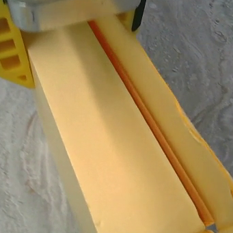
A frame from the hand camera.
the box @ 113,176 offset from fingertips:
right 0.3 in, up 0.3 in, forward 0.9 in
